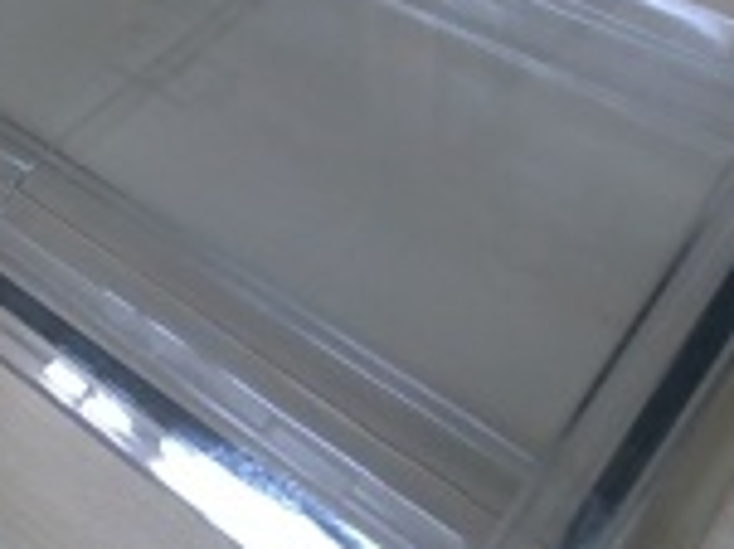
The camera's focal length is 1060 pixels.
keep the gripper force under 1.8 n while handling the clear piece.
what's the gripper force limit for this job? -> under 1.8 n
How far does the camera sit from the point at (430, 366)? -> around 18 cm
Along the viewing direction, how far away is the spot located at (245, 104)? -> around 22 cm
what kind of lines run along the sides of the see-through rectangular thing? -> straight, roughly parallel lines
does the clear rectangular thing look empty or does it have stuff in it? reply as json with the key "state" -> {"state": "empty"}
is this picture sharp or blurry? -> it's blurry and soft, with little fine detail.
